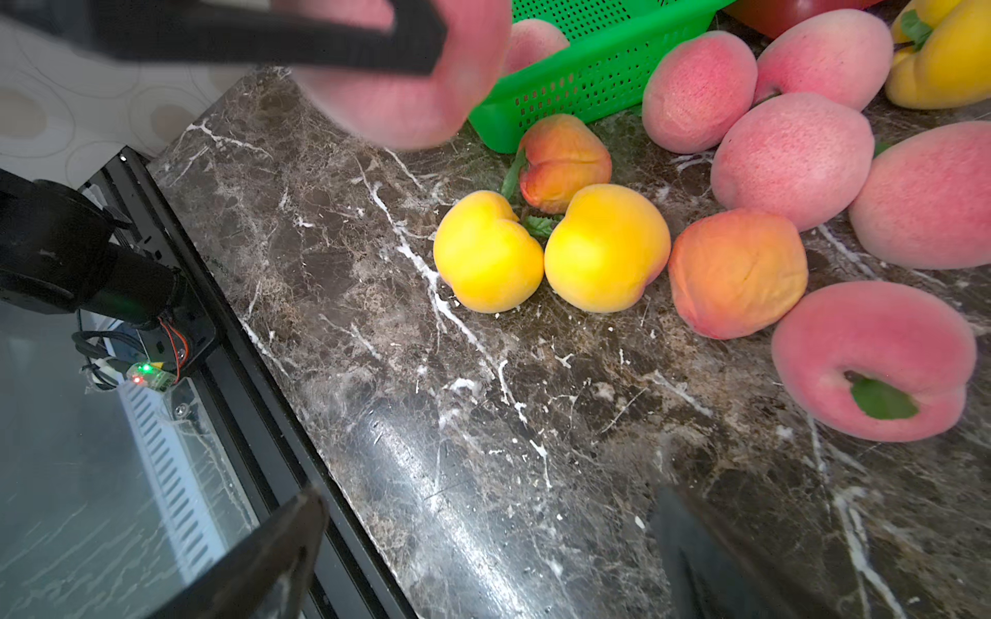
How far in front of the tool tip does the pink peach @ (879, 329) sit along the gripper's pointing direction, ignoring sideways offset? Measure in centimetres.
8
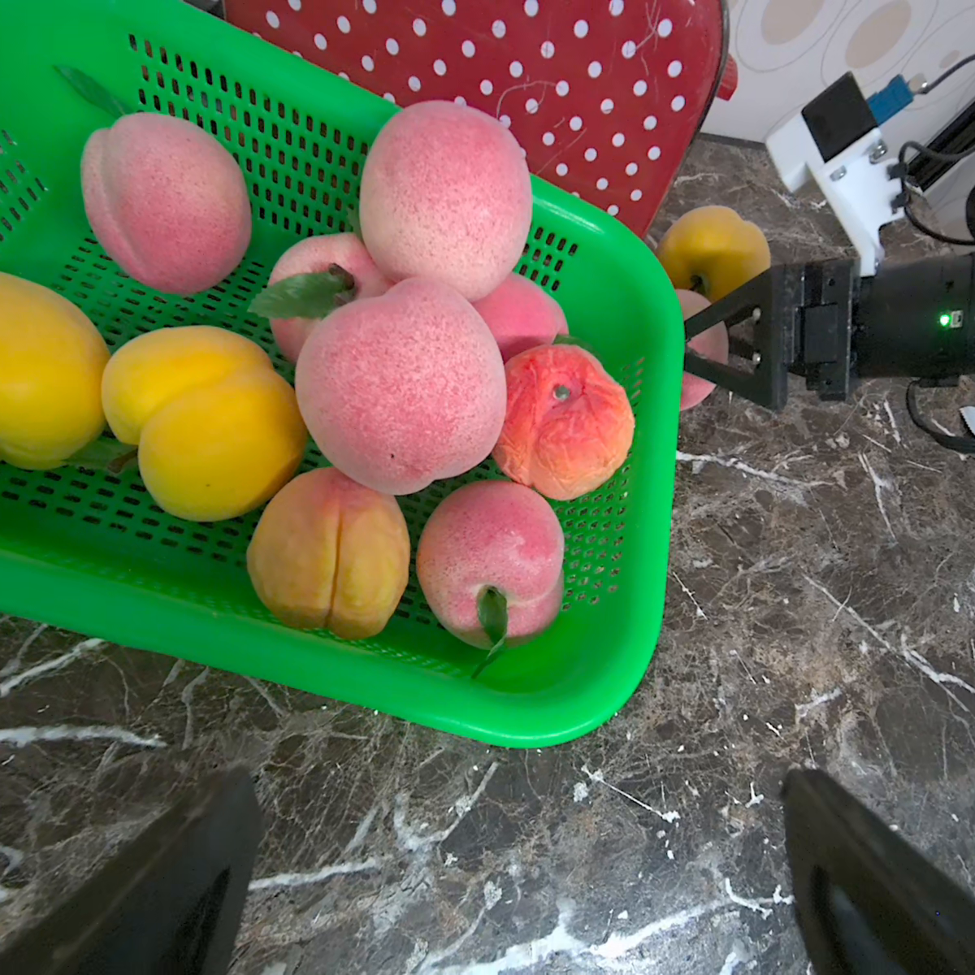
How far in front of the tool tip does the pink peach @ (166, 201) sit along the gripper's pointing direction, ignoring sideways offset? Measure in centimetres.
22
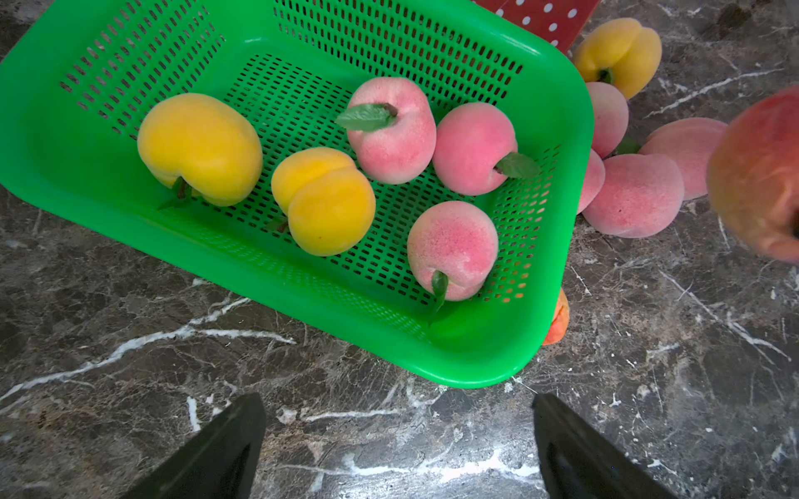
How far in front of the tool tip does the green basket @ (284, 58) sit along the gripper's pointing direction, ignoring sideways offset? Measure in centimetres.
29
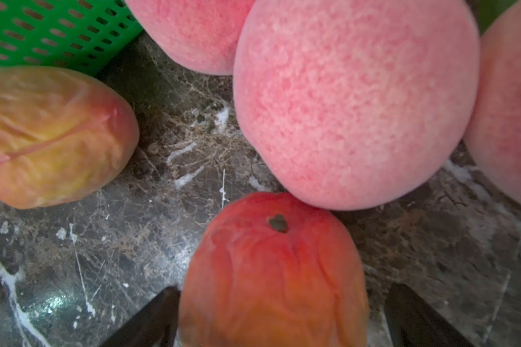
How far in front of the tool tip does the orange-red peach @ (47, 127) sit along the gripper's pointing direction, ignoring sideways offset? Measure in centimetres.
4
